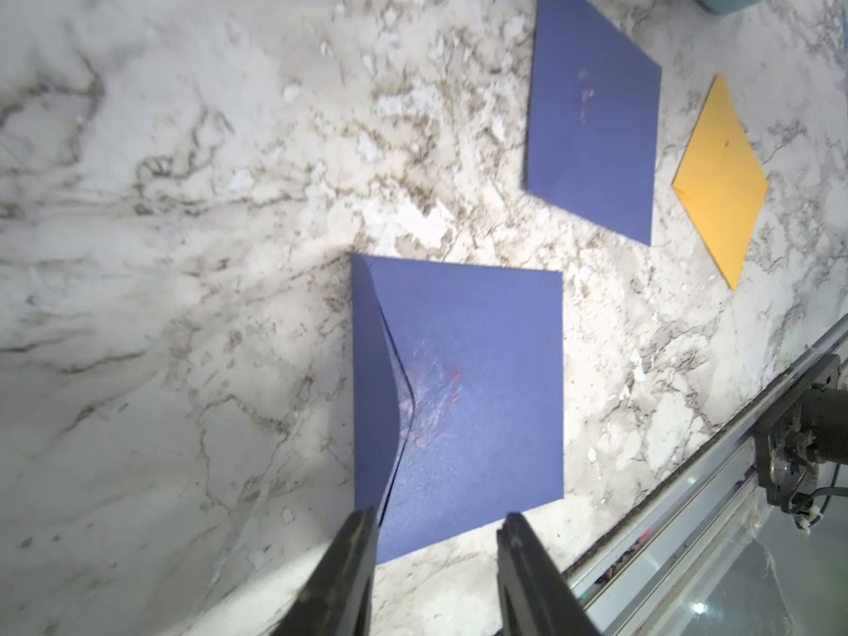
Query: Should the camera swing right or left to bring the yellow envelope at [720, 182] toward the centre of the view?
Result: right
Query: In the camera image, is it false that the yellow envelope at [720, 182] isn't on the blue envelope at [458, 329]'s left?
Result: no
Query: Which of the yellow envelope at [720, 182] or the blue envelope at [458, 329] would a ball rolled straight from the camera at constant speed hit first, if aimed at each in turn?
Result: the blue envelope
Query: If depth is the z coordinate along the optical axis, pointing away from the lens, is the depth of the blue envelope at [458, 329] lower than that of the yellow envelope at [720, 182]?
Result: yes
